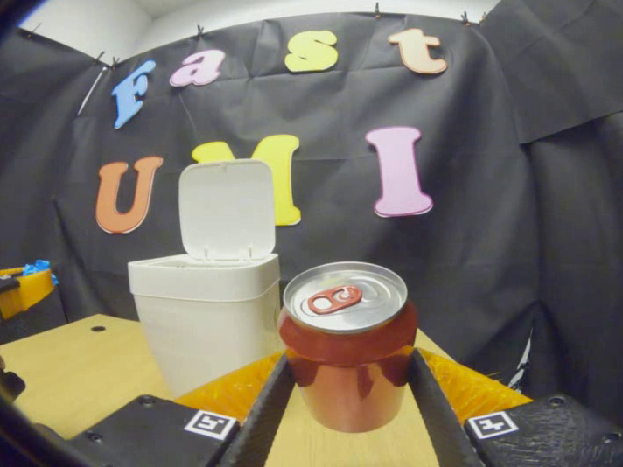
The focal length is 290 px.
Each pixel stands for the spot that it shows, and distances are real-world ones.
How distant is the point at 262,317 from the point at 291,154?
1.983 ft

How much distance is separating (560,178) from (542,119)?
212 millimetres

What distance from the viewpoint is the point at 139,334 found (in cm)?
70.2

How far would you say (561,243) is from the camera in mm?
539

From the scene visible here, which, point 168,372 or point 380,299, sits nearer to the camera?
point 380,299

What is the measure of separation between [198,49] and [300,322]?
1356mm

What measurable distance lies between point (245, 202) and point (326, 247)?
1.077 feet

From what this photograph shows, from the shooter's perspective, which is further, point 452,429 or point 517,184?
point 517,184

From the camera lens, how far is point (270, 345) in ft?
1.244

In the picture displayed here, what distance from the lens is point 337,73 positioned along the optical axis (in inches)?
32.33

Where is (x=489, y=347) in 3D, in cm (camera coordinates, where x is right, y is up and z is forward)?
(54.8, -42.1, 68.7)

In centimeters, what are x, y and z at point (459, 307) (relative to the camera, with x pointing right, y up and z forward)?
(43.1, -25.3, 71.9)

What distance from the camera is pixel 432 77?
73.8 centimetres

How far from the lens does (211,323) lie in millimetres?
321

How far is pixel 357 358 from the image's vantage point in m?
0.100

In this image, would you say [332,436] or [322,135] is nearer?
[332,436]

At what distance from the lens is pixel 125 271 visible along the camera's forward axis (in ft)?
2.699

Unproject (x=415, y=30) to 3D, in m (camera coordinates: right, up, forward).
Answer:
(0.355, 0.895, 0.746)

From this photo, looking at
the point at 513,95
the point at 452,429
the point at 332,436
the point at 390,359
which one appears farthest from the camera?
the point at 513,95

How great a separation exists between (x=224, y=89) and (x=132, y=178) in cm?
49.2

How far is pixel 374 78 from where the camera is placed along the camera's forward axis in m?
0.790

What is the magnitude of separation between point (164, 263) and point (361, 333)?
43.4 centimetres

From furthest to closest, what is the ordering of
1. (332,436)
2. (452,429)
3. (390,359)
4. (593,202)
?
(593,202)
(332,436)
(390,359)
(452,429)
